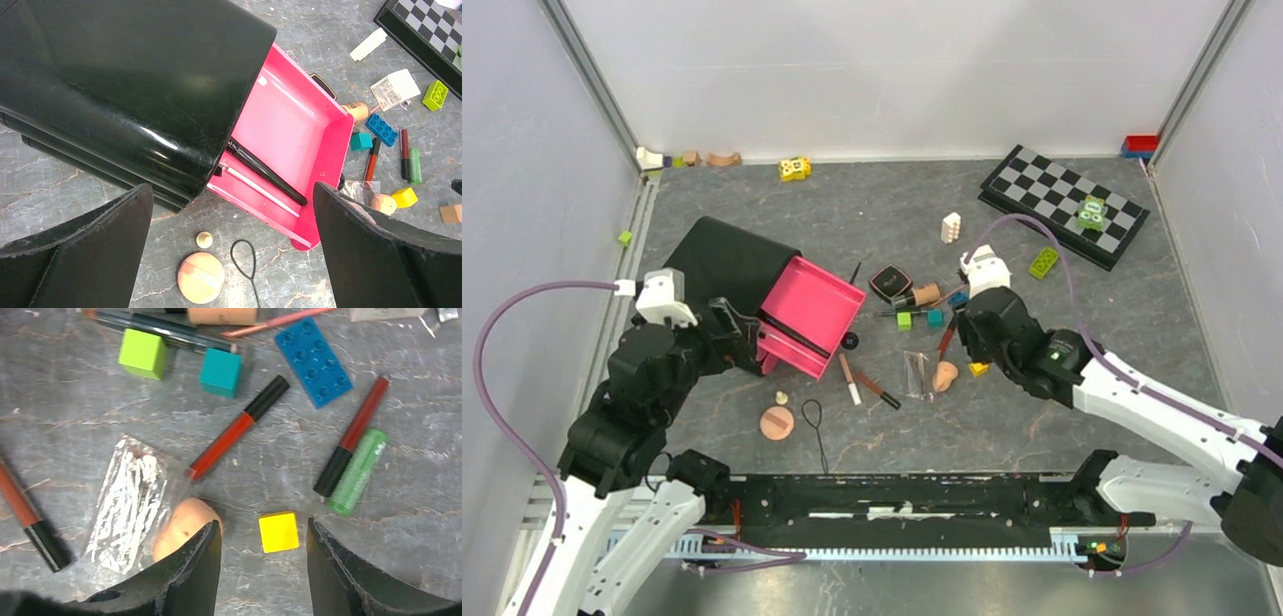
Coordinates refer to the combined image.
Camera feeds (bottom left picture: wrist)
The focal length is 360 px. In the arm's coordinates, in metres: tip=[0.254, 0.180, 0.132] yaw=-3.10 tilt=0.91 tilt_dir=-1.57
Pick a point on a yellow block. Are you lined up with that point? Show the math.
Yellow block: pixel (278, 531)
Going straight down, the gripper lands at: (258, 514)
Error right in the image ≈ 0.015 m
Error up in the image ≈ -0.012 m
Image right, in the arm's axes = (cos(yaw), sin(yaw)) = (cos(-3.10), sin(-3.10)) = (-0.999, -0.042)
Image up, in the arm's axes = (-sin(yaw), cos(yaw)) = (0.042, -0.999)
Move = error right × image right + error up × image up = 0.015 × (-0.999, -0.042) + (-0.012) × (0.042, -0.999) = (-0.015, 0.011) m
Target = tip + move = (0.254, 0.180) + (-0.015, 0.011) = (0.239, 0.191) m
Length of the move = √((-0.015)² + 0.011²) = 0.019 m
Lined up (within 0.02 m)? 0.019 < 0.02, so yes
